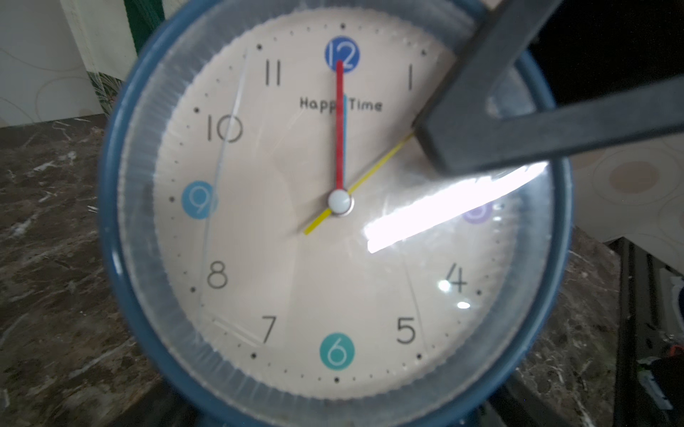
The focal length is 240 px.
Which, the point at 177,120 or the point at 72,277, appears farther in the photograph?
the point at 72,277

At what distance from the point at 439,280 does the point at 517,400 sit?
35 millimetres

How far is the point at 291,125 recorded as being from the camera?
7.7 centimetres

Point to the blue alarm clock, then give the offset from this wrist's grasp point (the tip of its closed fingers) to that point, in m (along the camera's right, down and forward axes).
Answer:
[337, 206], offset (-0.001, -0.052, -0.023)

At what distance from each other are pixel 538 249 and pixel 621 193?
2.061ft

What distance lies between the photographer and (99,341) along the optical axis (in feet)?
0.646

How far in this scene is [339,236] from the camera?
0.075 meters

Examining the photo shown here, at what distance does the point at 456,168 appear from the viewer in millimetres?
63

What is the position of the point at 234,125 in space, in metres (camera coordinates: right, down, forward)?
(-0.034, -0.027, 0.078)

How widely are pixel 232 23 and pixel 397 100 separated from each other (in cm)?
5.7

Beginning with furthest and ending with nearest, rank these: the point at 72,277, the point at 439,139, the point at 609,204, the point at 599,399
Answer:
the point at 609,204
the point at 599,399
the point at 72,277
the point at 439,139

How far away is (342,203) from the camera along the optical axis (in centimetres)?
7.2

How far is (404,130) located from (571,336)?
0.399 m

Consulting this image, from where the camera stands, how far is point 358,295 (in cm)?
7.3

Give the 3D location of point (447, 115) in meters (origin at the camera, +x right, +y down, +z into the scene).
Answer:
(0.028, -0.024, 0.062)

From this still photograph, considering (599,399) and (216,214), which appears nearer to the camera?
(216,214)

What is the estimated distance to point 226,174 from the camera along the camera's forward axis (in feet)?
0.253

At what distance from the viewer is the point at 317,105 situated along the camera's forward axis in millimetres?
77
